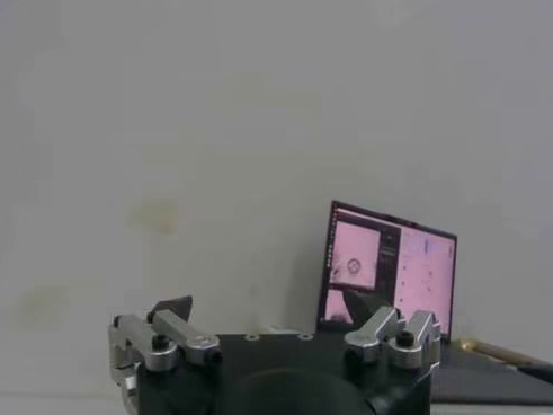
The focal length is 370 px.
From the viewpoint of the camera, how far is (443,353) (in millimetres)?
704

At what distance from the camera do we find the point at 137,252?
647 millimetres

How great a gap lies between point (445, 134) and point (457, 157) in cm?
6.9

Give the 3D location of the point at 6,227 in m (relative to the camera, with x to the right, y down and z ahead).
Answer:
(-0.432, 0.031, 0.561)

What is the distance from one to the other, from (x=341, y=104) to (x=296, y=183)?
0.703 feet

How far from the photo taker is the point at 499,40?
3.471 ft

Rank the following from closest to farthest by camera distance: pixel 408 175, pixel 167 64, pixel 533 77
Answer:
pixel 167 64 < pixel 408 175 < pixel 533 77

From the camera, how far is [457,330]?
38.09 inches

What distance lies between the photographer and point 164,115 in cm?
67.6

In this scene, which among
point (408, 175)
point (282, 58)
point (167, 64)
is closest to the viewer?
point (167, 64)

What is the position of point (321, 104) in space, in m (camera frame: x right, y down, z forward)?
(0.097, -0.225, 0.822)

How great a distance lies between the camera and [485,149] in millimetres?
1030

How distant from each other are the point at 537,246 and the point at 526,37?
59.6cm

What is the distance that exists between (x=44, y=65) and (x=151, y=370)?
63.8 centimetres

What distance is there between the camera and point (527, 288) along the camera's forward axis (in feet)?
3.576

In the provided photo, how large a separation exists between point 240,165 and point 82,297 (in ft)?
1.222

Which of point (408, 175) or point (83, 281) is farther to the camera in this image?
point (408, 175)

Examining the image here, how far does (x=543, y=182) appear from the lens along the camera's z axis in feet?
3.696

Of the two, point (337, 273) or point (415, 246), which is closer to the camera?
point (337, 273)

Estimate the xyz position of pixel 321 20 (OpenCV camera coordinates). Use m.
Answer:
(0.097, -0.408, 0.825)

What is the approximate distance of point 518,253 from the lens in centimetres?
107.7

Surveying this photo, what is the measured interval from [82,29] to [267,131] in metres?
0.378

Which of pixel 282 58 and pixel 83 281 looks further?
pixel 282 58
